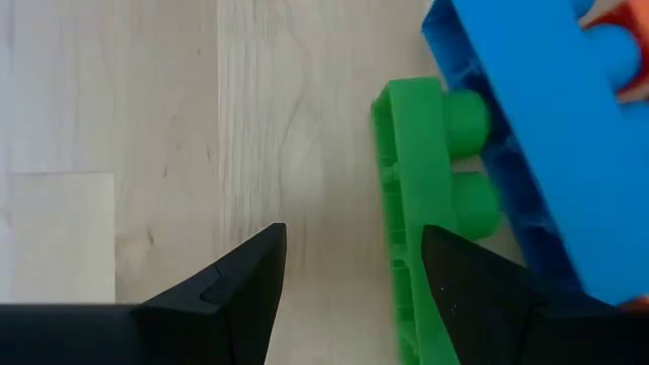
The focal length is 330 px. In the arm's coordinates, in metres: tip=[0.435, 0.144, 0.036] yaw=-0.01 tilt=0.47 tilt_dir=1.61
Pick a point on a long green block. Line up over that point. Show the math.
Long green block: pixel (412, 223)
Going straight down, the gripper lands at: (353, 239)
Gap right in the image: about 0.018 m
Gap up in the image: about 0.006 m
Image right, in the arm's axes = (cos(yaw), sin(yaw)) = (cos(-0.01), sin(-0.01)) = (1.000, -0.010)
Image up, in the arm's axes = (-sin(yaw), cos(yaw)) = (0.010, 1.000)
Move = gap right * image right + gap up * image up = 0.018 * (1.000, -0.010) + 0.006 * (0.010, 1.000) = (0.018, 0.006) m
Goal = tip + move = (0.435, 0.144) + (0.018, 0.006) = (0.453, 0.150) m
Distance to move = sqrt(0.018^2 + 0.006^2) = 0.019 m
Lined up already (within 0.02 m)? 0.019 < 0.02, so yes
